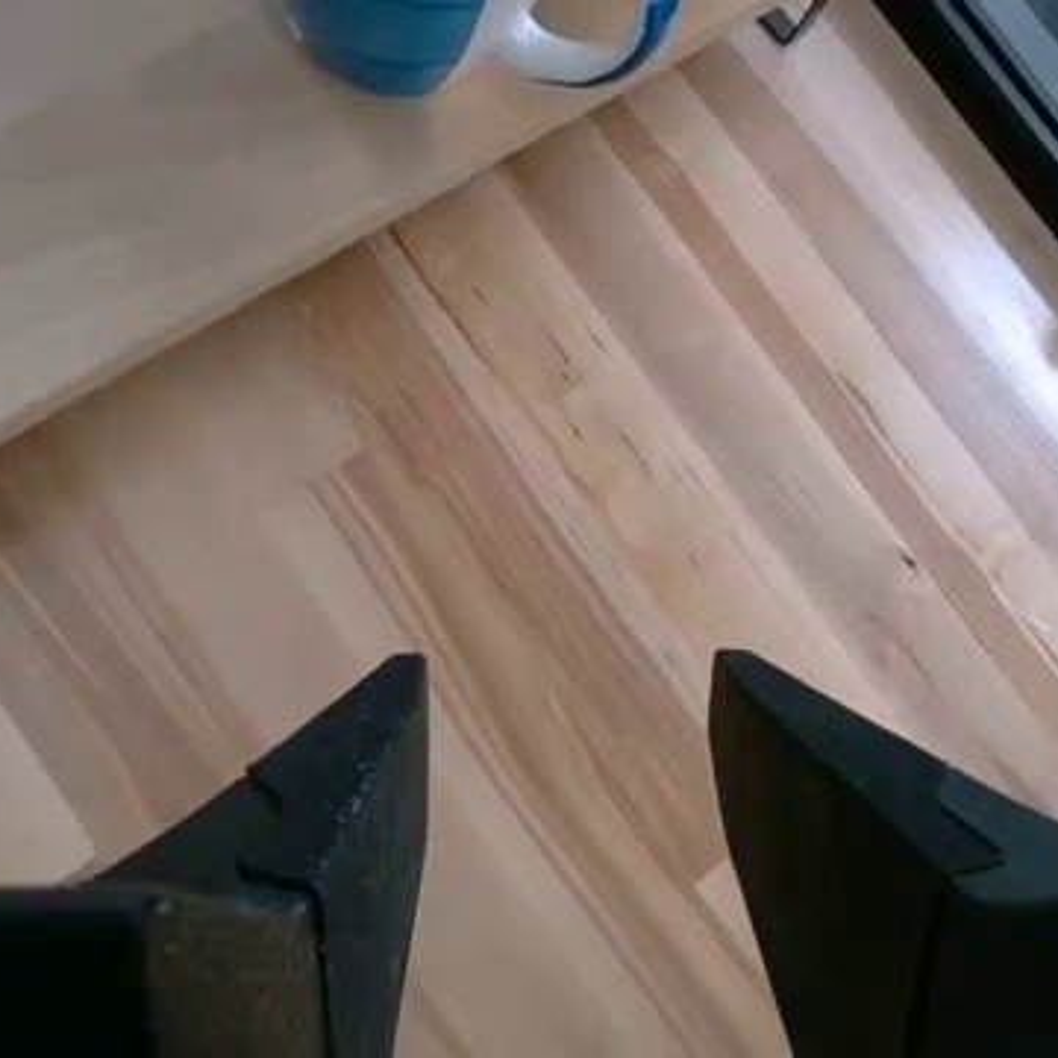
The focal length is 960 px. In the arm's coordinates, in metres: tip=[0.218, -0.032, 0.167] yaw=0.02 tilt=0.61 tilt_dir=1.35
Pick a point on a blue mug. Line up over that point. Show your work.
Blue mug: at (362, 45)
Spot straight below the gripper: (421, 734)
Offset right in the image ≈ -0.026 m
Offset up in the image ≈ 0.176 m
Image right, in the arm's axes = (cos(yaw), sin(yaw)) = (cos(0.02), sin(0.02)) = (1.000, 0.020)
Image up, in the arm's axes = (-sin(yaw), cos(yaw)) = (-0.020, 1.000)
Move = offset right × image right + offset up × image up = -0.026 × (1.000, 0.020) + 0.176 × (-0.020, 1.000) = (-0.030, 0.175) m
New position = tip + move = (0.218, -0.032) + (-0.030, 0.175) = (0.188, 0.143) m
Distance to move = √((-0.030)² + 0.175²) = 0.178 m
Lined up already (within 0.02 m)? 0.178 ≥ 0.02, so no
